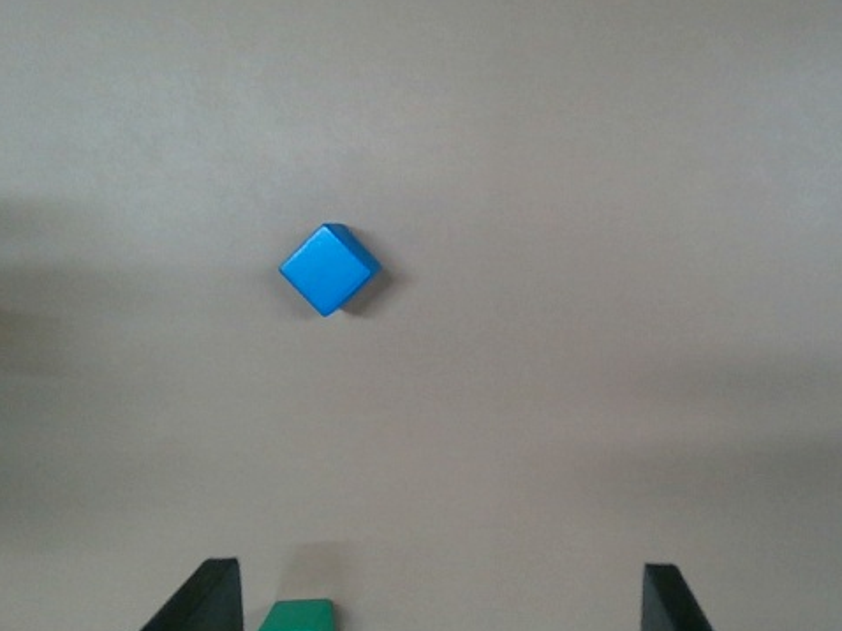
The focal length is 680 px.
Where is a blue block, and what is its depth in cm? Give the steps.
Position in the image: (332, 267)
Edge pixels: (306, 241), (355, 294)
Span in the image = sqrt((355 - 306)^2 + (294 - 241)^2) = 72 px
Actual span: about 5.1 cm
Distance from the camera = focal length * actual span / span in the image = 680 * 5.1 / 72 = 48.2 cm
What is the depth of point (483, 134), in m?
0.521
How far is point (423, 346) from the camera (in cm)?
55.1
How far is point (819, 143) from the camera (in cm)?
51.8
